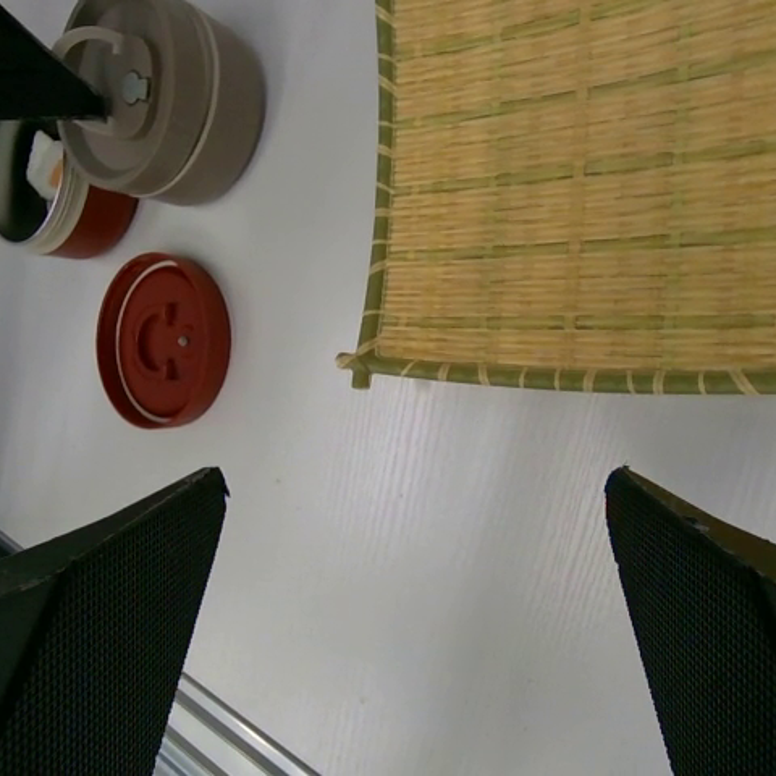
Question: Distance from the end of the fingers to the red lid, please.
[A] 70 cm [B] 34 cm
Answer: B

